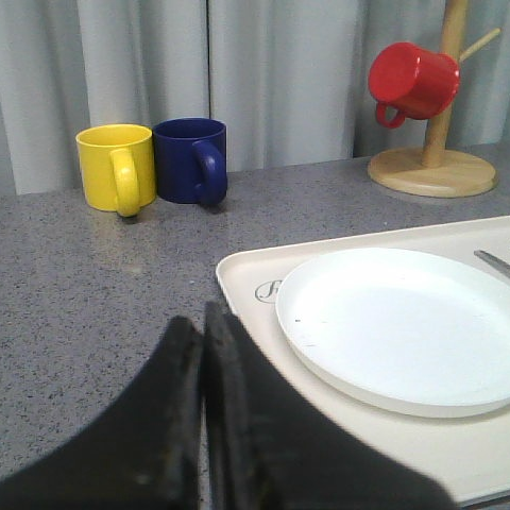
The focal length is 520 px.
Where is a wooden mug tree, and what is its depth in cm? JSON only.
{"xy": [428, 170], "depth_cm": 65.2}
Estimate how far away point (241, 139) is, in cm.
69.7
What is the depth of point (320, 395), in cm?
34.0
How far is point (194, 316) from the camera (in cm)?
42.4
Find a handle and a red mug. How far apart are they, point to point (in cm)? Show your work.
Handle: at (121, 156), depth ≈ 56.6 cm
Red mug: at (414, 80), depth ≈ 54.1 cm
Offset in the image plane ≈ 31.6 cm
Depth offset = 56.6 - 54.1 = 2.5 cm
Total distance = √(offset in the image plane² + depth offset²) = √(31.6² + 2.5²) = 31.7 cm
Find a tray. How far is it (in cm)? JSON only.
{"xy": [482, 456], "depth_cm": 29.2}
